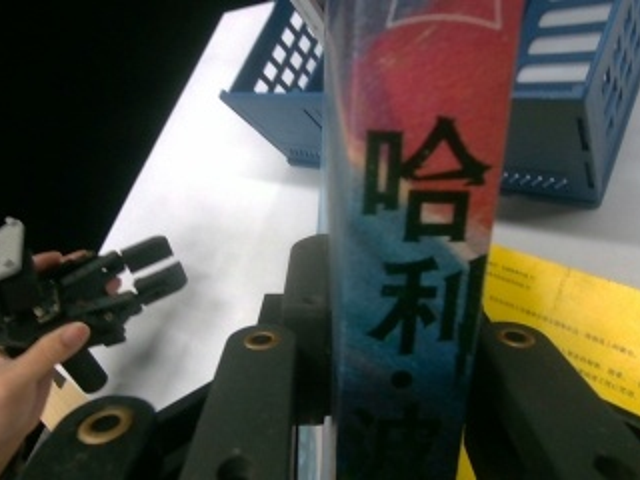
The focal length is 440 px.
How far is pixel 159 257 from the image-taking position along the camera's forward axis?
1.298 feet

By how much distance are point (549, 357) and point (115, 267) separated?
0.379 metres

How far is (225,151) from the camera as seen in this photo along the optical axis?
0.471 m

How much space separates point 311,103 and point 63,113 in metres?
1.133

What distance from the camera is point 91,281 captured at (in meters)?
0.364

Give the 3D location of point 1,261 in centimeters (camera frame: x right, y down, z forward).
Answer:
(-21.4, 1.4, 29.1)

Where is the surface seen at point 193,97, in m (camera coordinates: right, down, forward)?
(-0.163, -0.184, 0.560)

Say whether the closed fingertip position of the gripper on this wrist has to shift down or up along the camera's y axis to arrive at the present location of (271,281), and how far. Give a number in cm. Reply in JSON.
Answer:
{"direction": "down", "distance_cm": 2.7}

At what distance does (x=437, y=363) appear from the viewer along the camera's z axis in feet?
0.205

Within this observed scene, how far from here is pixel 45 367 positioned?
313 mm

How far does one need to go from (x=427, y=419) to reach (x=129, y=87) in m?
1.414

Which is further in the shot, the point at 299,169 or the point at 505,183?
the point at 299,169

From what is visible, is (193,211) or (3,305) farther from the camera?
(193,211)

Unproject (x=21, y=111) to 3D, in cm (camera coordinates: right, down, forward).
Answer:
(-74.1, -32.0, 107.6)

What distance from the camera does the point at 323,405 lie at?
79 mm

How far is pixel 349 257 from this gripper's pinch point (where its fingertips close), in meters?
0.056

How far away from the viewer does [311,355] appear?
0.257 feet

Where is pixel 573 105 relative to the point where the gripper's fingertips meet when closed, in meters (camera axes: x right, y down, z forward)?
(0.094, -0.062, 0.064)

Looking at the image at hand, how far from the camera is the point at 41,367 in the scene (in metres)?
0.311

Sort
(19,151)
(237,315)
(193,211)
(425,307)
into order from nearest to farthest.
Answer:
1. (425,307)
2. (237,315)
3. (193,211)
4. (19,151)

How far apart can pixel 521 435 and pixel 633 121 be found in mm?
264

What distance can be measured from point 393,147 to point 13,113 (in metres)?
1.303

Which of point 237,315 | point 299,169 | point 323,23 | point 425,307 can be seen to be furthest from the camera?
point 299,169

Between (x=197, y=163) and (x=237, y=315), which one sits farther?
(x=197, y=163)

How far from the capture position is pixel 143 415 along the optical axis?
5.9cm

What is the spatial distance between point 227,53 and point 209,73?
3.4 centimetres

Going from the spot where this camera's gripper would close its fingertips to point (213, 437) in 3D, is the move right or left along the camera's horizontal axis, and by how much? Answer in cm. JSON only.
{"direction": "left", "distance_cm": 2.3}
